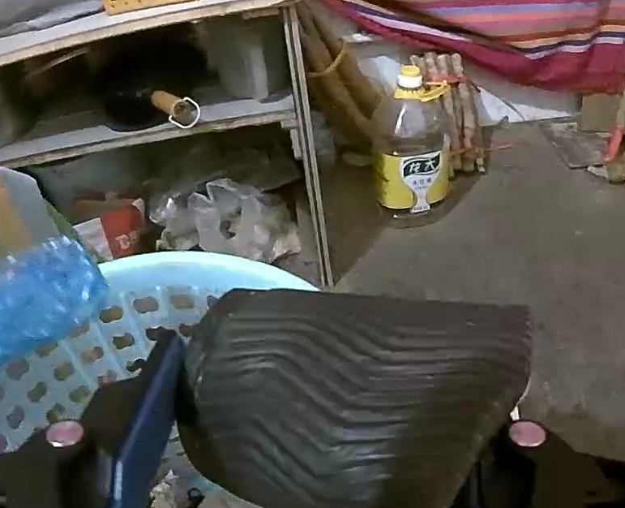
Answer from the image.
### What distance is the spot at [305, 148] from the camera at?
That's 76 centimetres.

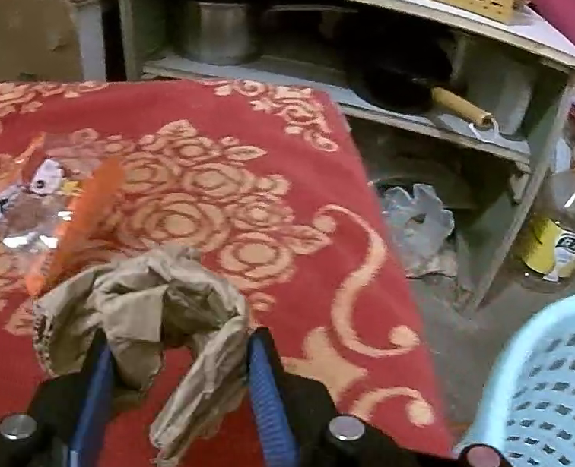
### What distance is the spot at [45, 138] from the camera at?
That's 32 centimetres.

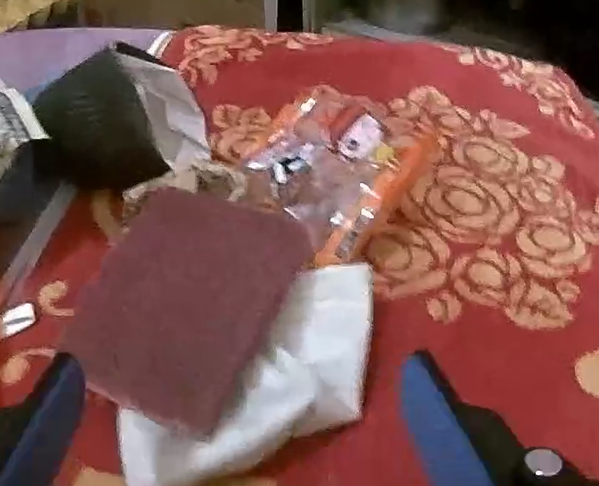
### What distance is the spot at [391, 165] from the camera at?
That's 22 centimetres.

